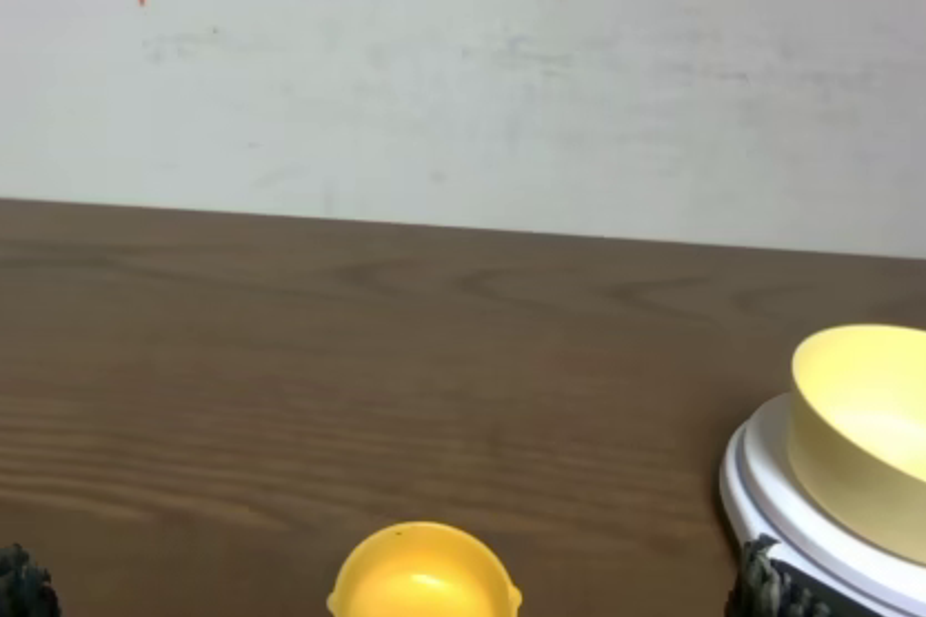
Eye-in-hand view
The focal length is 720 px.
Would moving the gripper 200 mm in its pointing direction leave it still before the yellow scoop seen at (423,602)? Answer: no
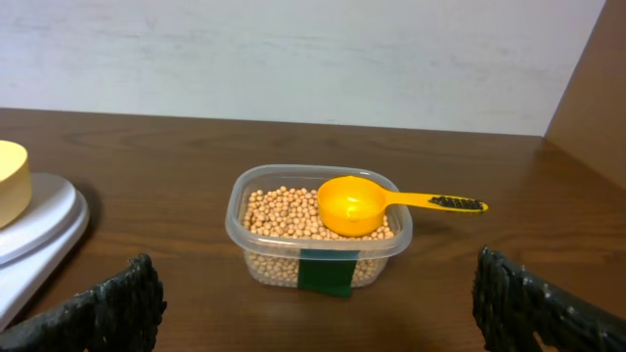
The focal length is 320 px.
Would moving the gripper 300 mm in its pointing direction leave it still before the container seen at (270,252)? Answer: no
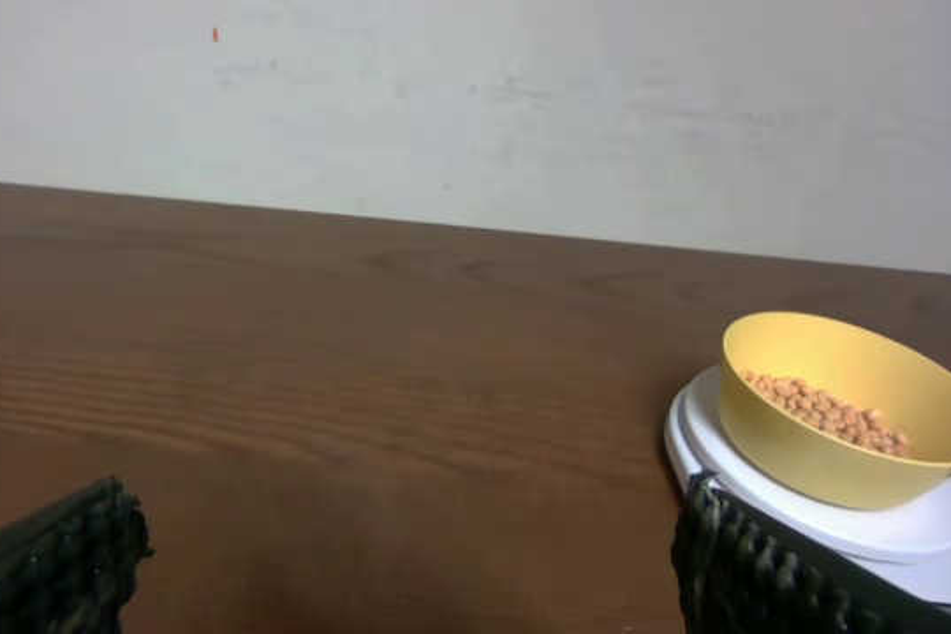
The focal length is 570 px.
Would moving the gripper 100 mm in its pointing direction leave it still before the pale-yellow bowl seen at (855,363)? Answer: yes
